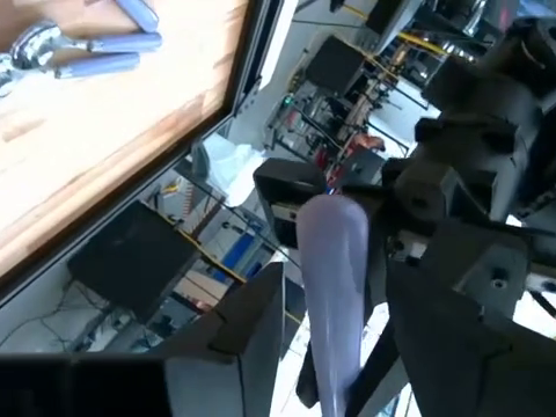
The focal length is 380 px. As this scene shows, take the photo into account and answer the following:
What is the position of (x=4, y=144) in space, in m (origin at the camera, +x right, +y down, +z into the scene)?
(-0.201, -0.047, 0.290)

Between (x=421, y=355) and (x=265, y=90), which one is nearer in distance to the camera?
(x=421, y=355)

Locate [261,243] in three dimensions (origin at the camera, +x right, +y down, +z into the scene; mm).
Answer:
(-202, 450, 4796)

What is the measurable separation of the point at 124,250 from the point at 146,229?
0.175 m

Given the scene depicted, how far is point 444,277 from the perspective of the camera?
0.124 metres

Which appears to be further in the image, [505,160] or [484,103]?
[484,103]

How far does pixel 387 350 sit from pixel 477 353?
0.057 meters

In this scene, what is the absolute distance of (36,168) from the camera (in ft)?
1.099

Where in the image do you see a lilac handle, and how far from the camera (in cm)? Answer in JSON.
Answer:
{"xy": [334, 266], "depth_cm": 9.6}

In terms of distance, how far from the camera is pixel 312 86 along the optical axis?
4475 millimetres

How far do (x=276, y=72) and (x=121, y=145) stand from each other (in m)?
3.306

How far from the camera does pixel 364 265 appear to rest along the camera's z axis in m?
0.097

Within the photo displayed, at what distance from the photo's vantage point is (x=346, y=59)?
4.272 meters

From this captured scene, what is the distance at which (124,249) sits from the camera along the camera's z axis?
7.587ft

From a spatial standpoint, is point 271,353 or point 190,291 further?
point 190,291

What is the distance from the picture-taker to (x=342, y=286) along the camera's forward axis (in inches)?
3.86

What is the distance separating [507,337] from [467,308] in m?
0.012

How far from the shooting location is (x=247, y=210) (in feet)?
16.833
